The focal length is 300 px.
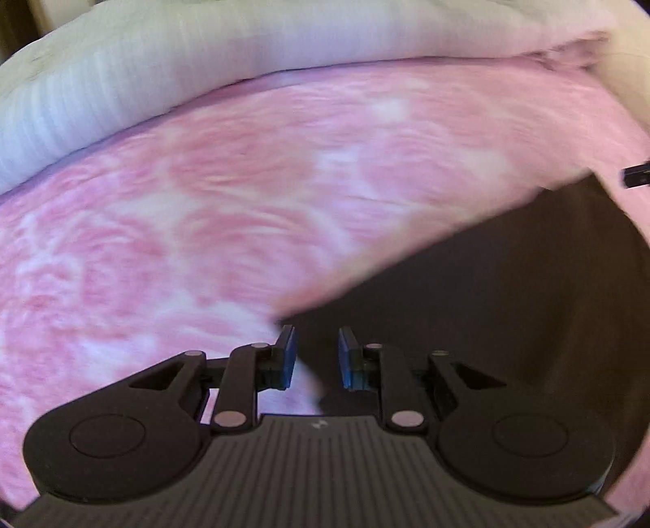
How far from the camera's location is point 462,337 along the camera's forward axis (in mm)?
211

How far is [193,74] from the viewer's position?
9.92 inches

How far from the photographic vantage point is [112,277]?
0.690ft

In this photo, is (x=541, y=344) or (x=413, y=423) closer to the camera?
(x=413, y=423)

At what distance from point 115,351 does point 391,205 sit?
263 millimetres

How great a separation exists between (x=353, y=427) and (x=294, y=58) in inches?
14.45

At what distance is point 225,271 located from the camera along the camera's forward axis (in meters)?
0.223

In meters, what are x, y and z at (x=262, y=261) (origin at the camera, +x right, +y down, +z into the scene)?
(-0.049, -0.004, 0.229)

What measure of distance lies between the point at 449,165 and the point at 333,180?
0.128 m

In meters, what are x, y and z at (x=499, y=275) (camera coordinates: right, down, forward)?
(0.152, 0.008, 0.232)

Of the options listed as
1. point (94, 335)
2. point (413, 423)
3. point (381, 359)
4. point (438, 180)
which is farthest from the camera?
point (438, 180)

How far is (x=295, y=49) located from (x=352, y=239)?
23.8 cm

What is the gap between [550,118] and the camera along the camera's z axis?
0.355 metres

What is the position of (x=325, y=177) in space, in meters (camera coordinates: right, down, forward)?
(-0.001, -0.079, 0.262)

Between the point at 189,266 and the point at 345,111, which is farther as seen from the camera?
the point at 345,111

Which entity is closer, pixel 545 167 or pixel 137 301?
pixel 137 301

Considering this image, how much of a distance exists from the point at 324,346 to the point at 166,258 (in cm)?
14.4

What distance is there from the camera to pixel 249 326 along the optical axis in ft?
0.688

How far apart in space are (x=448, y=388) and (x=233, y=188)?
0.233 meters

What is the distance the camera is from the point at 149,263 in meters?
0.218

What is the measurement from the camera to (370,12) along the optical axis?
27.1 centimetres

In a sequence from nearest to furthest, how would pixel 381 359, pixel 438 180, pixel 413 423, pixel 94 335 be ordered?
1. pixel 413 423
2. pixel 381 359
3. pixel 94 335
4. pixel 438 180

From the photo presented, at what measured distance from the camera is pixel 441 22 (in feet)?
1.001
